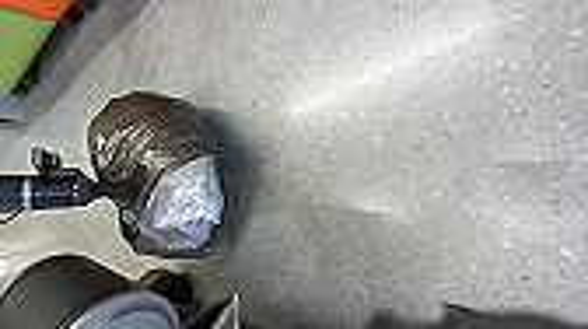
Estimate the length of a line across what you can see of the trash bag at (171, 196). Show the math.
Physical size ≈ 32.5 cm
Edges: (127, 95), (198, 255)
Size in pixels = √((198 - 127)² + (255 - 95)²) = 175 px
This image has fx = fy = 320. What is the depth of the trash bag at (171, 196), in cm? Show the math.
Depth = focal length · physical size / size in pixels = 320 · 32.5 / 175 = 59.4 cm
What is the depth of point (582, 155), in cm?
35.3
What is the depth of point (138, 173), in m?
0.552
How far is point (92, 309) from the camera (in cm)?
29.7
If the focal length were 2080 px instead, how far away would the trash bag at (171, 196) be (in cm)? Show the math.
Depth = focal length · physical size / size in pixels = 2080 · 32.5 / 175 = 386.3 cm
